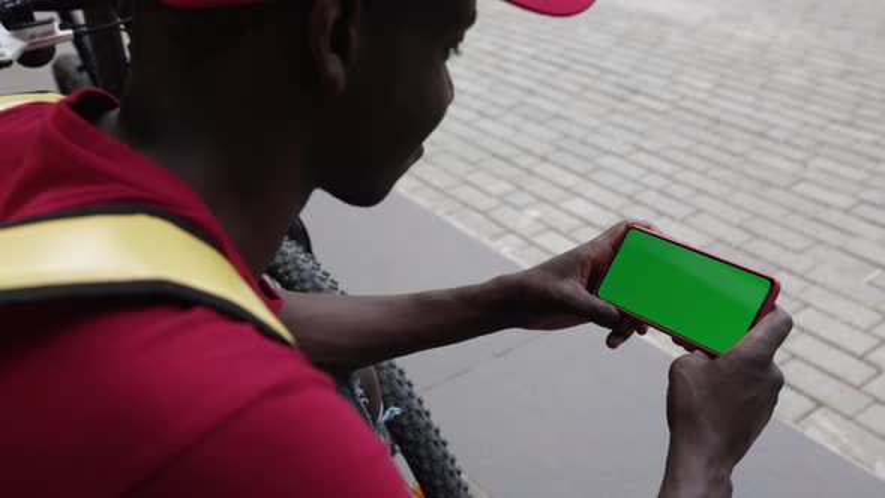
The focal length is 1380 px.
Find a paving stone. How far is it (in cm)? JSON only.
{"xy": [825, 195], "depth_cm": 275.5}
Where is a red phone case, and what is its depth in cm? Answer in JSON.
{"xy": [677, 335], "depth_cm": 123.7}
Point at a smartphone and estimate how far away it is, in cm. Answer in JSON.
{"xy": [686, 290], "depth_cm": 126.8}
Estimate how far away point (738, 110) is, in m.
3.277
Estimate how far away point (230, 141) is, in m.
0.974
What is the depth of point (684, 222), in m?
2.616
